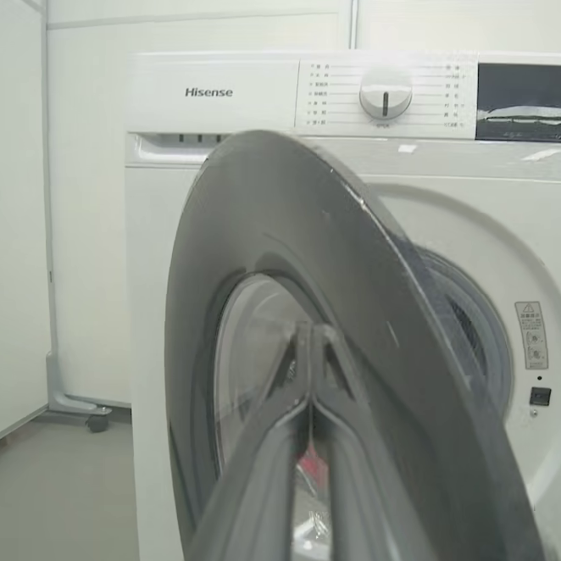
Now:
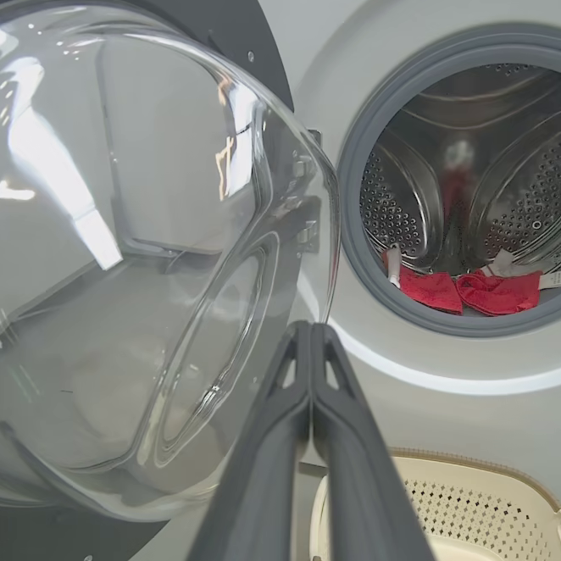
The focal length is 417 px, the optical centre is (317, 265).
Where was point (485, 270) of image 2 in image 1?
hidden
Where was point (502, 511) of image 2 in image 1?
out of view
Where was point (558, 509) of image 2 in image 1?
out of view
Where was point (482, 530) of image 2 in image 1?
out of view
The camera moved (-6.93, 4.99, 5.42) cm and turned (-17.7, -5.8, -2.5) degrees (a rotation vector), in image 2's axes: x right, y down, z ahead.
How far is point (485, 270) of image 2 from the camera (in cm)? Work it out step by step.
Match in image 1: hidden, so can't triangulate
Depth ≈ 51.5 cm
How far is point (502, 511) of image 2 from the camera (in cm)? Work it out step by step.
Match in image 1: out of view, so can't triangulate
Depth ≈ 50.3 cm
